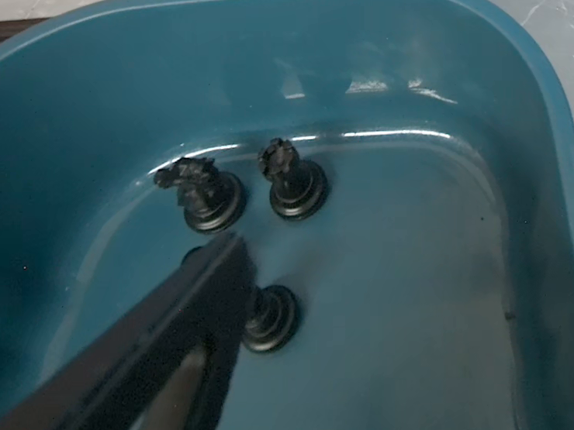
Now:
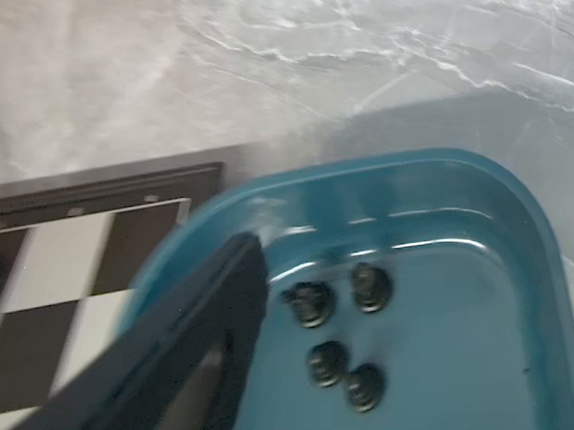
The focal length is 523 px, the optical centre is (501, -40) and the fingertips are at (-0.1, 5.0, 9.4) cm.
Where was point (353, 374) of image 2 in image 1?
[258, 298]
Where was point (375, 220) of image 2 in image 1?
[317, 97]
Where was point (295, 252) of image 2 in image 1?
[198, 132]
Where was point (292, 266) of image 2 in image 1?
[190, 151]
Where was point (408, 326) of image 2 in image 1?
[344, 240]
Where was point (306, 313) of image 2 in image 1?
[198, 208]
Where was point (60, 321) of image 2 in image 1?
out of view
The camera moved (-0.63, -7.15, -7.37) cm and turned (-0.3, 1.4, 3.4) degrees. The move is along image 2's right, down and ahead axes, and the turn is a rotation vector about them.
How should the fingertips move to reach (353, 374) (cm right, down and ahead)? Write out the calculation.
Same point in image 1: (258, 298)
Lens distortion: small
Corrected for the turn = (258, 298) rotated by (0.3, -1.4, -3.4) degrees = (264, 312)
Parallax in x = 264 − 353 = -89 px
Pixels from centre = 264 − 501 = -237 px
Depth = (focal length × move right − pixels from centre × move ahead) ÷ parallax = (523 × (-0.63) − (-237) × (-7.37)) ÷ (-89) = (-329.49 − 1746.69) ÷ (-89) = -2076.18 ÷ (-89) = 23.3 cm
Right of the camera ≈ -6.6 cm
Down from the camera ≈ 17.3 cm
Offset = (right, down, depth) − fingertips = (-6.6, 17.3, 23.3) − (-0.1, 5.0, 9.4) = (-6.5, 12.3, 13.9) cm
Is that point where the fingertips would close? no
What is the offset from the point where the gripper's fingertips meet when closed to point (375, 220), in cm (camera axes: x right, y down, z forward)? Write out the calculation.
Same point in image 1: (317, 97)
Lens distortion: small, but non-square pixels can throw off triangulation
Estimated depth ≈ 25.0 cm
Right of the camera ≈ -6.0 cm
Down from the camera ≈ 11.7 cm
Offset = (right, down, depth) − fingertips = (-6.0, 11.7, 25.0) − (-0.1, 5.0, 9.4) = (-5.9, 6.7, 15.6) cm
Is that point where the fingertips would close? no
